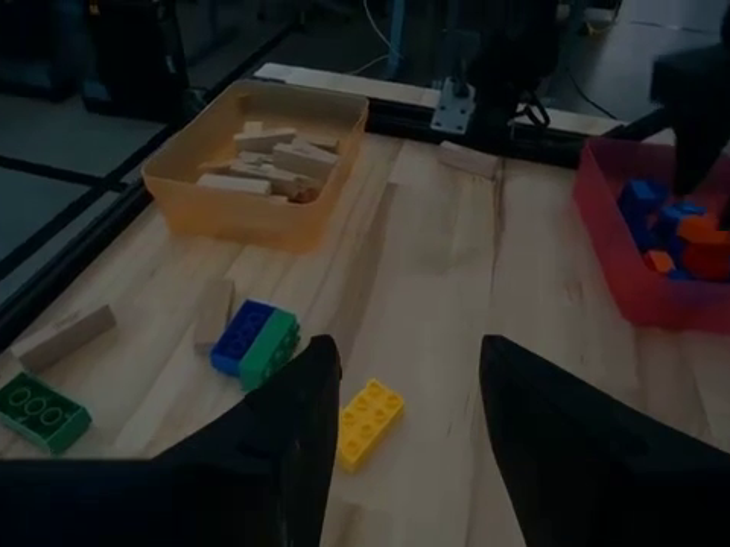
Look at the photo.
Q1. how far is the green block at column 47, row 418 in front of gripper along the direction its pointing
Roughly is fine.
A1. ~19cm

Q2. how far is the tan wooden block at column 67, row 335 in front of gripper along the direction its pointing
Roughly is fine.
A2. ~26cm

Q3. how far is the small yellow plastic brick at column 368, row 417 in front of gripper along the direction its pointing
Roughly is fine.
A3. ~21cm

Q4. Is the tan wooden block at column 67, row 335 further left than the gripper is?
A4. yes

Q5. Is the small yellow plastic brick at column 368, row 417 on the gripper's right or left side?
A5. left

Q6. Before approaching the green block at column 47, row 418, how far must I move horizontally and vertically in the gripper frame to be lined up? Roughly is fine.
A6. left by 24cm and down by 16cm

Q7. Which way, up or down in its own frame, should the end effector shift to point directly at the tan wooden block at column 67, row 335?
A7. down

